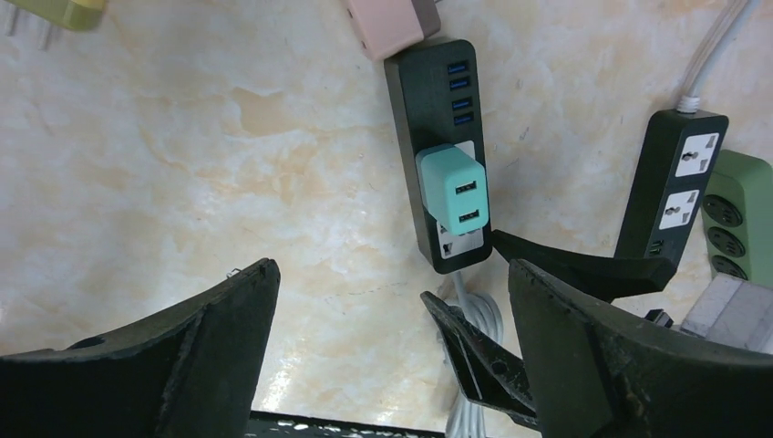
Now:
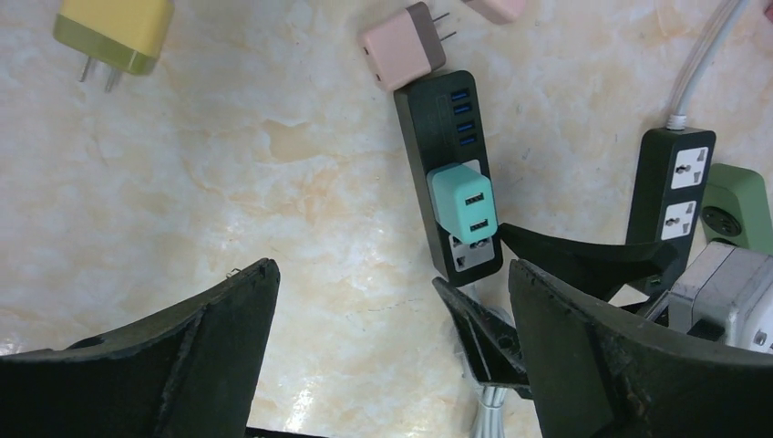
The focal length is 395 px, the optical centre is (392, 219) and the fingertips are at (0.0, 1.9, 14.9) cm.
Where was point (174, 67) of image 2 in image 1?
[124, 22]
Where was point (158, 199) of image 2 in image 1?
[114, 173]
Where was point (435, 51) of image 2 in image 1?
[428, 15]
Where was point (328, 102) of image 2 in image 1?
[306, 70]
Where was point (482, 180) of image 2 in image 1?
[476, 167]
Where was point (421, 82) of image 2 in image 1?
[414, 51]
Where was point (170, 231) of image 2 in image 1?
[129, 208]
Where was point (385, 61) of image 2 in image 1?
[371, 25]
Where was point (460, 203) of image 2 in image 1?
[450, 191]
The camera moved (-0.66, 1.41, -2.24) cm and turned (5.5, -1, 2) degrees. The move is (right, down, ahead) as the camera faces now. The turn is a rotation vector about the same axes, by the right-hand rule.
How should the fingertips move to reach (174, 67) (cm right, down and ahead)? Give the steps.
Match in image 1: (124, 22)
Lens distortion: small
With the camera's turn undone = (124, 22) rotated by (-5.5, 1, -2) degrees = (139, 78)
Disparity in x = 139 - 174 = -35 px
Pixels from centre = 139 - 392 = -253 px
Depth = (focal length * move right - pixels from centre * move ahead) / disparity = (395 * (-0.66) - (-253) * (-2.24)) / (-35) = (-260.7 - 566.72) / (-35) = -827.42 / (-35) = 23.6 cm
Right of the camera: about -13.2 cm
Down from the camera: about -9.2 cm
Offset = (right, down, depth) - fingertips = (-13.2, -9.2, 23.6) - (0.0, 1.9, 14.9) = (-13.2, -11.1, 8.7) cm
Between the fingers? no
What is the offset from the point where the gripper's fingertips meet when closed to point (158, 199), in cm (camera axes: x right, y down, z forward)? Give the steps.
Match in image 1: (114, 173)
Lens distortion: small
With the camera's turn undone = (114, 173) rotated by (-5.5, 1, -2) degrees = (125, 221)
Disparity in x = 125 - 158 = -33 px
Pixels from centre = 125 - 392 = -267 px
Depth = (focal length * move right - pixels from centre * move ahead) / disparity = (395 * (-0.66) - (-267) * (-2.24)) / (-33) = (-260.7 - 598.08) / (-33) = -858.78 / (-33) = 26.0 cm
Right of the camera: about -15.6 cm
Down from the camera: about -1.3 cm
Offset = (right, down, depth) - fingertips = (-15.6, -1.3, 26.0) - (0.0, 1.9, 14.9) = (-15.6, -3.2, 11.1) cm
Between the fingers? no
